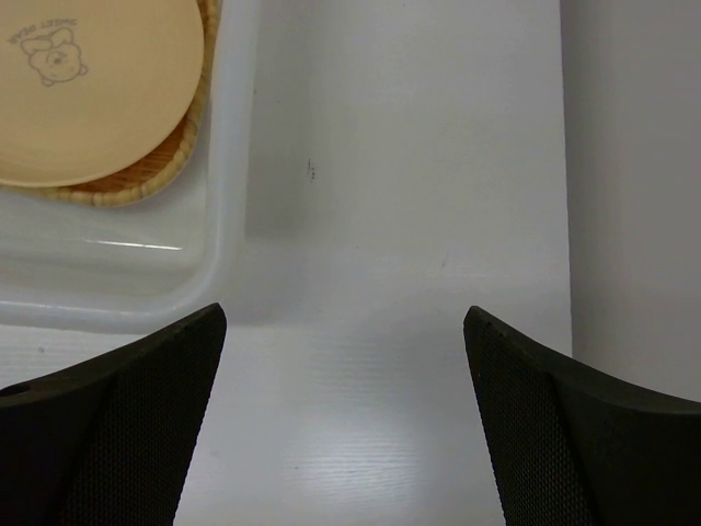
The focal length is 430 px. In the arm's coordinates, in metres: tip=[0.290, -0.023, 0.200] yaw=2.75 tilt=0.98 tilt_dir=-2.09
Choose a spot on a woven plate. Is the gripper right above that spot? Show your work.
Woven plate: at (149, 174)
Spot straight below the gripper: (310, 308)
Gap right in the picture ≈ -0.113 m
Gap up in the picture ≈ 0.091 m
Picture right, in the arm's axes = (cos(yaw), sin(yaw)) = (cos(2.75), sin(2.75)) = (-0.924, 0.382)
Picture up, in the arm's axes = (-sin(yaw), cos(yaw)) = (-0.382, -0.924)
Move = gap right · picture right + gap up · picture up = -0.113 · (-0.924, 0.382) + 0.091 · (-0.382, -0.924) = (0.070, -0.127) m
Goal = tip + move = (0.290, -0.023) + (0.070, -0.127) = (0.360, -0.150) m
Length of the move = √(0.070² + (-0.127)²) = 0.145 m
Lined up (within 0.02 m)? 0.145 ≥ 0.02, so no
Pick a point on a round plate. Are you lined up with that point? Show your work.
Round plate: at (101, 77)
Spot straight below the gripper: (310, 308)
Gap right in the picture ≈ -0.145 m
Gap up in the picture ≈ 0.153 m
Picture right, in the arm's axes = (cos(yaw), sin(yaw)) = (cos(2.75), sin(2.75)) = (-0.924, 0.382)
Picture up, in the arm's axes = (-sin(yaw), cos(yaw)) = (-0.382, -0.924)
Move = gap right · picture right + gap up · picture up = -0.145 · (-0.924, 0.382) + 0.153 · (-0.382, -0.924) = (0.076, -0.197) m
Goal = tip + move = (0.290, -0.023) + (0.076, -0.197) = (0.366, -0.220) m
Length of the move = √(0.076² + (-0.197)²) = 0.211 m
Lined up (within 0.02 m)? 0.211 ≥ 0.02, so no
